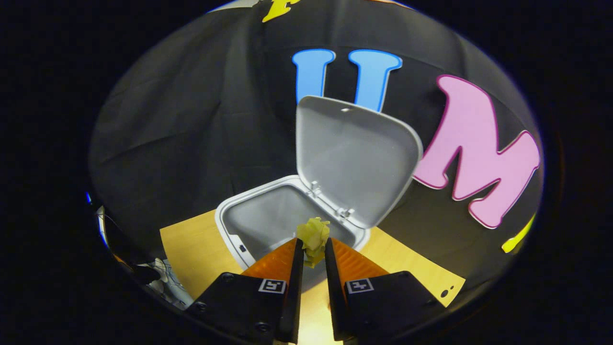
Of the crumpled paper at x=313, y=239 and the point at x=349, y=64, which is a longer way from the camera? The point at x=349, y=64
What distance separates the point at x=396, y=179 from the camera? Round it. Around 14 centimetres
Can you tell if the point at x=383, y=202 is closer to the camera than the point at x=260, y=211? Yes
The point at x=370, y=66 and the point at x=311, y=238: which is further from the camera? The point at x=370, y=66
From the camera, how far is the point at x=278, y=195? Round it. Around 32 centimetres
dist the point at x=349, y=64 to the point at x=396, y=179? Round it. Around 32 centimetres
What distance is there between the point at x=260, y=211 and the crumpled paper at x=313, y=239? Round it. Around 21 centimetres
